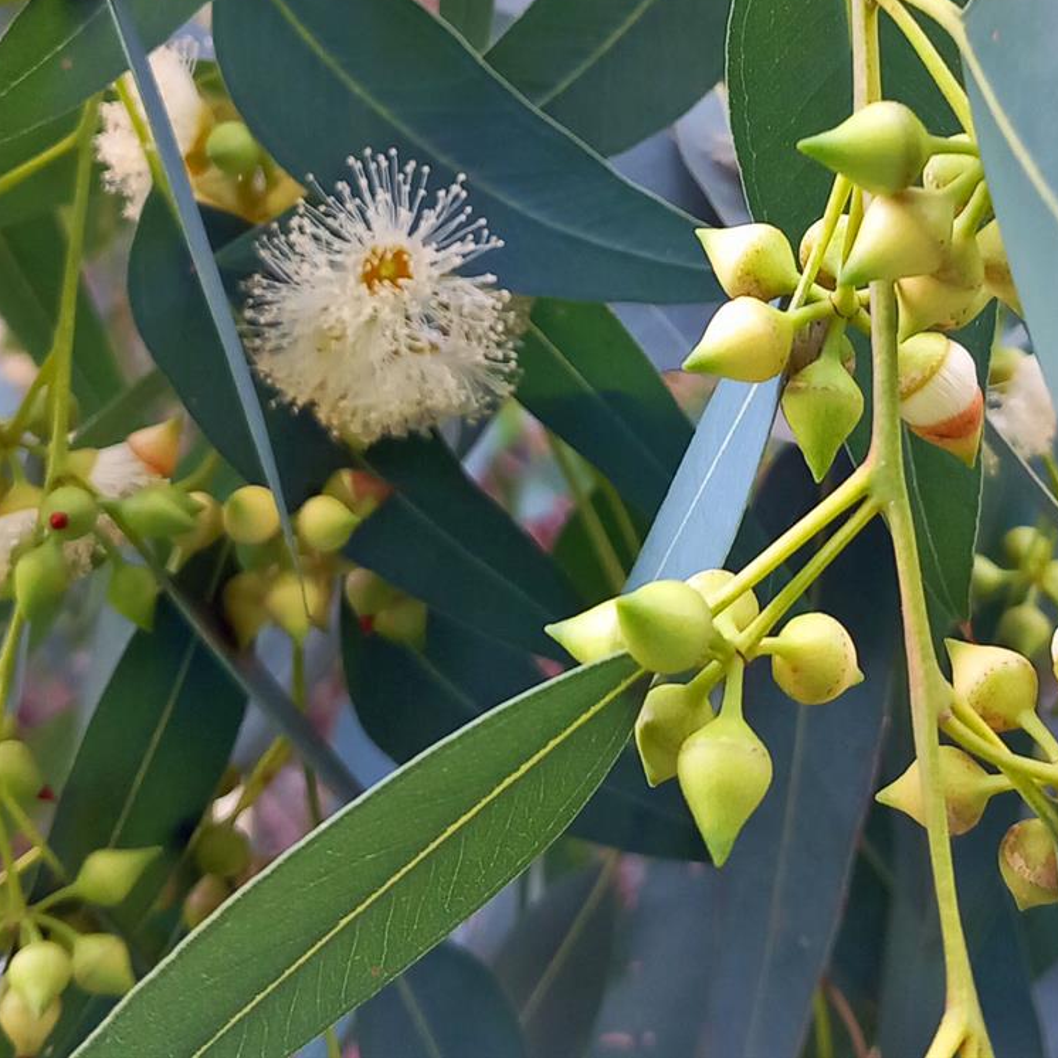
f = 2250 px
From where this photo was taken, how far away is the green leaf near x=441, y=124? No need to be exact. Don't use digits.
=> two hundred forty millimetres
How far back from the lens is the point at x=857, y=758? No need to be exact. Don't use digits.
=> two hundred forty-four millimetres
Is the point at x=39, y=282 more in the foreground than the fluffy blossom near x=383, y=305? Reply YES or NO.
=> NO
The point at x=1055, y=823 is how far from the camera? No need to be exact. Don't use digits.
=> one hundred eighty-five millimetres
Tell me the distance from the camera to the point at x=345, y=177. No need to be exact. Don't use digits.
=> two hundred forty-seven millimetres
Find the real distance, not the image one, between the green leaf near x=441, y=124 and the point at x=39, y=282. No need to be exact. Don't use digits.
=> one hundred six millimetres
